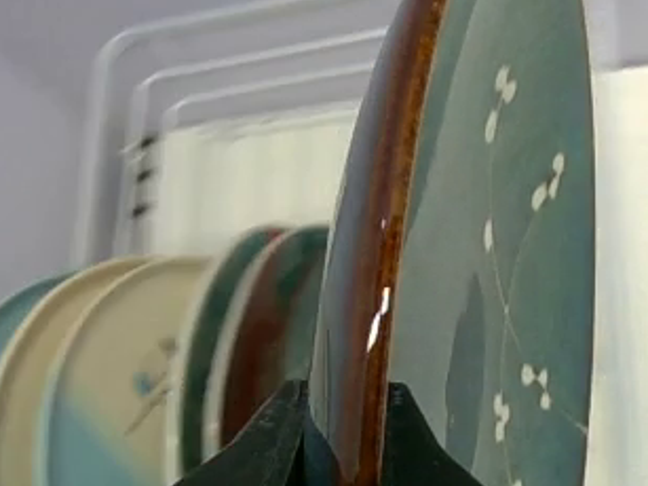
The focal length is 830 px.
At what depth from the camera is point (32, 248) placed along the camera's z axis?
1.875 feet

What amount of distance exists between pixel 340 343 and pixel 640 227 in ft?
1.39

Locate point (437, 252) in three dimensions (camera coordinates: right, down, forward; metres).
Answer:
(0.024, 0.002, 0.176)

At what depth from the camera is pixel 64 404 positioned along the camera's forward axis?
35.7cm

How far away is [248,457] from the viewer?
10.3 cm

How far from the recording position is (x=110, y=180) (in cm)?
64.1

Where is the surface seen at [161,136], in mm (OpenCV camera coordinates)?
(-122, -79, 638)

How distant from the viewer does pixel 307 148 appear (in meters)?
0.59

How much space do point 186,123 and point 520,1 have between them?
46.3 centimetres

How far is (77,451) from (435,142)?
0.821ft

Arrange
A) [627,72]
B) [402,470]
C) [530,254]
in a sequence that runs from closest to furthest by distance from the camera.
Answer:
1. [402,470]
2. [530,254]
3. [627,72]

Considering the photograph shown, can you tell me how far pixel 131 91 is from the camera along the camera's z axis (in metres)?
0.59

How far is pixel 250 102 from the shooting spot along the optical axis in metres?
0.59

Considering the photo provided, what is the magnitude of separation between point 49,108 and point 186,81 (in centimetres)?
10.2

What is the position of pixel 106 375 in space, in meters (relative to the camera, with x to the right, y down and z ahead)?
(-0.098, 0.060, 0.377)

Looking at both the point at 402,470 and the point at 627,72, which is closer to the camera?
the point at 402,470

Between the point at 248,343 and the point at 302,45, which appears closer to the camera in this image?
the point at 248,343

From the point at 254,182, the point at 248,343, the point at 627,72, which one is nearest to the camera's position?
the point at 248,343

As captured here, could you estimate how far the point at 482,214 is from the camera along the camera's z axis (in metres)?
0.20

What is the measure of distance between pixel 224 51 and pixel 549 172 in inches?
14.16

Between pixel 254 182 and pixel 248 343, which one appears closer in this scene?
pixel 248 343

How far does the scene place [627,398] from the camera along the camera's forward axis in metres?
0.45

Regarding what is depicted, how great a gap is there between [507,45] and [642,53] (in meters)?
0.36
